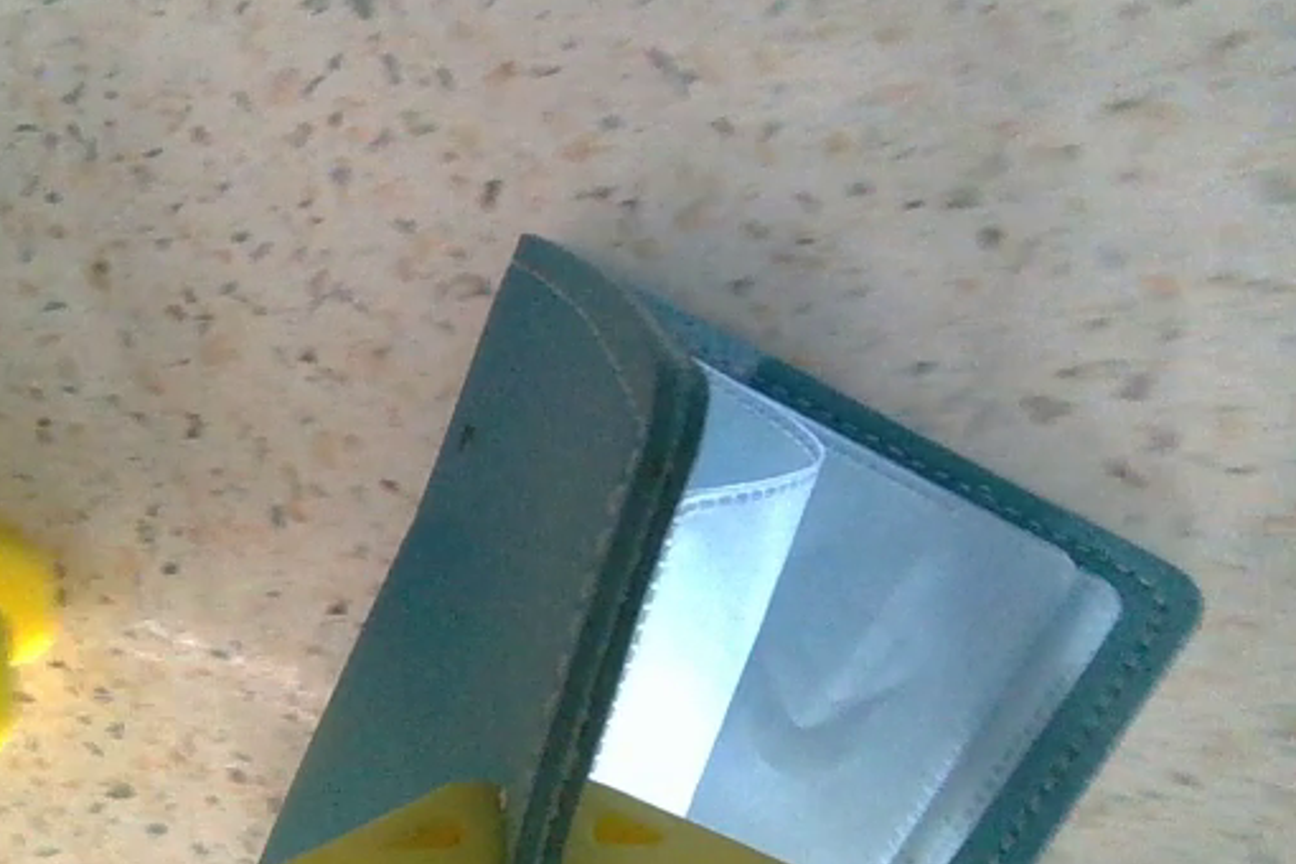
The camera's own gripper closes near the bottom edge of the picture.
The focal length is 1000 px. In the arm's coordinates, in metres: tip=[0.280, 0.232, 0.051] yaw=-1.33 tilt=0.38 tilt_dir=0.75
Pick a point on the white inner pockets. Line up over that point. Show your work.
White inner pockets: pixel (842, 636)
Where the gripper would land: (586, 685)
Gap right in the picture ~ 0.032 m
Gap up in the picture ~ 0.009 m
Picture right, in the arm's axes = (cos(yaw), sin(yaw)) = (cos(-1.33), sin(-1.33)) = (0.238, -0.971)
Picture up, in the arm's axes = (-sin(yaw), cos(yaw)) = (0.971, 0.238)
Move = gap right * picture right + gap up * picture up = 0.032 * (0.238, -0.971) + 0.009 * (0.971, 0.238) = (0.016, -0.029) m
New position = tip + move = (0.280, 0.232) + (0.016, -0.029) = (0.296, 0.203) m
Length of the move = sqrt(0.016**2 + (-0.029)**2) = 0.033 m
Lined up before the move (within 0.02 m)? 0.033 >= 0.02, so no
